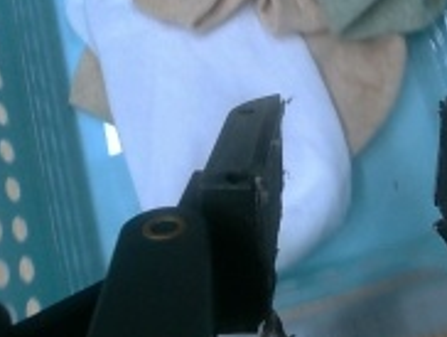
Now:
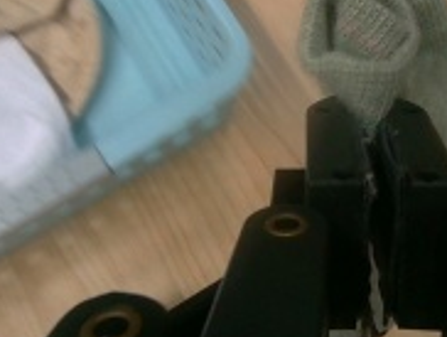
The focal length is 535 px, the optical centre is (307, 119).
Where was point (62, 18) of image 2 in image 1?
[358, 25]
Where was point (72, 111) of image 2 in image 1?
[352, 148]
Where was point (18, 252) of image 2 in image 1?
hidden
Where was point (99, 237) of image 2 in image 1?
hidden
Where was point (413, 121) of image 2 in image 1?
on the gripper
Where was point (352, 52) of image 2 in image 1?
out of view
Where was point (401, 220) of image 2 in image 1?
on the gripper
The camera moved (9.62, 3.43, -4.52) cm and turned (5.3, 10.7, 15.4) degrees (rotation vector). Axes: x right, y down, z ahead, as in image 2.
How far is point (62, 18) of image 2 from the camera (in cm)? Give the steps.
Same point in image 1: (358, 25)
Lens distortion: small
Without the rotation = (358, 25) rotated by (-5.3, -10.7, -15.4) degrees = (239, 78)
Parallax in x = 239 − 62 = 177 px
Pixels from centre = 239 − 307 = -68 px
Depth = (focal length × move right − pixels from centre × move ahead) ÷ parallax = (535 × 9.62 − (-68) × (-4.52)) ÷ 177 = (5146.7 − 307.36) ÷ 177 = 4839.34 ÷ 177 = 27.3 cm
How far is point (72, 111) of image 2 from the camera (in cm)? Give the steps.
Same point in image 1: (352, 148)
Lens distortion: small
Without the rotation = (352, 148) rotated by (-5.3, -10.7, -15.4) degrees = (266, 198)
Parallax in x = 266 − 72 = 194 px
Pixels from centre = 266 − 307 = -41 px
Depth = (focal length × move right − pixels from centre × move ahead) ÷ parallax = (535 × 9.62 − (-41) × (-4.52)) ÷ 194 = (5146.7 − 185.32) ÷ 194 = 4961.38 ÷ 194 = 25.6 cm
